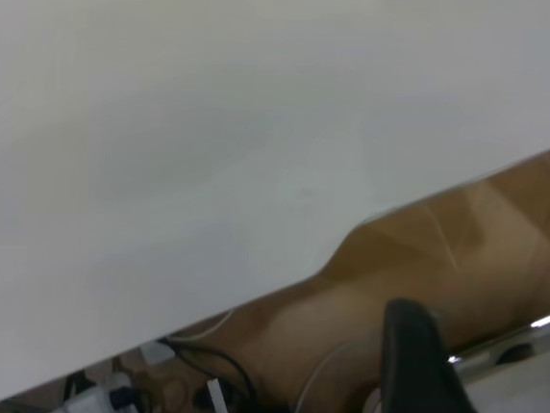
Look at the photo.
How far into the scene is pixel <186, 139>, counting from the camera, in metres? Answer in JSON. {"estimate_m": 0.46}
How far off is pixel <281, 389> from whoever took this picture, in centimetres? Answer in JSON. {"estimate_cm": 97}
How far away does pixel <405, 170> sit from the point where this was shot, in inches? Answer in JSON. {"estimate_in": 18}
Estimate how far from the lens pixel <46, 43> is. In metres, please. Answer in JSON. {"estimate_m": 0.48}
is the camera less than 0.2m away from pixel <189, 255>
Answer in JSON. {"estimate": false}
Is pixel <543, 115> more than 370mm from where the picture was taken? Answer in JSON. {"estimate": true}
